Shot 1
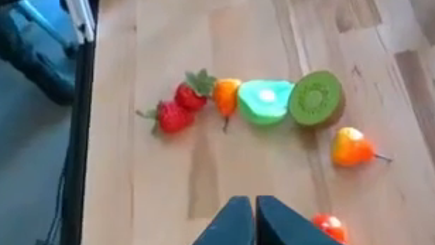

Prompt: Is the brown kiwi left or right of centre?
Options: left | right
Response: right

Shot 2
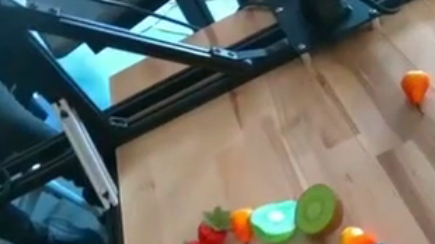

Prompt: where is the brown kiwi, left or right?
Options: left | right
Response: right

